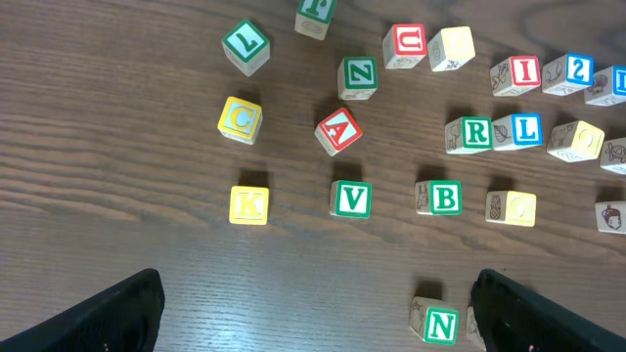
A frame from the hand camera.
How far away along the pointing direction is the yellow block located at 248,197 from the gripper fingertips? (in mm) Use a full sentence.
Looking down the gripper's axis, the fingertips are behind the yellow block located at 248,197 by 154 millimeters.
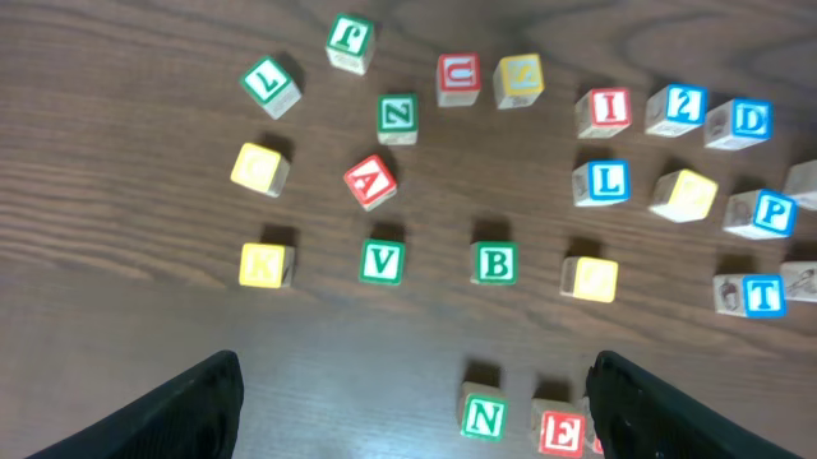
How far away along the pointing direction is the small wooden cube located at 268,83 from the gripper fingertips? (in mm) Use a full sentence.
Looking down the gripper's axis, the fingertips are behind the small wooden cube located at 268,83 by 257 millimeters.
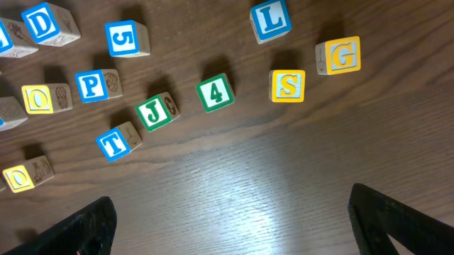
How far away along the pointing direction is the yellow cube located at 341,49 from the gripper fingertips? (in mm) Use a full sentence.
Looking down the gripper's axis, the fingertips are behind the yellow cube located at 341,49 by 143 millimeters.
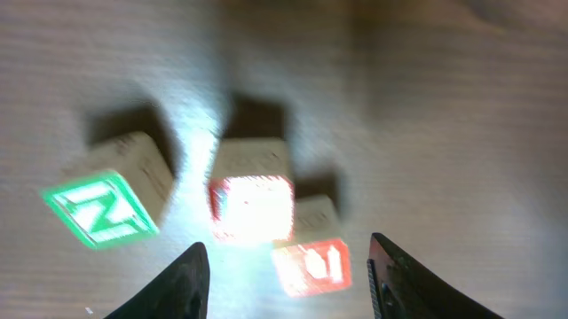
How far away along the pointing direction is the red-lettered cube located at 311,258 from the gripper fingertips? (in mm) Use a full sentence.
Looking down the gripper's axis, the fingertips are behind the red-lettered cube located at 311,258 by 20 millimeters.
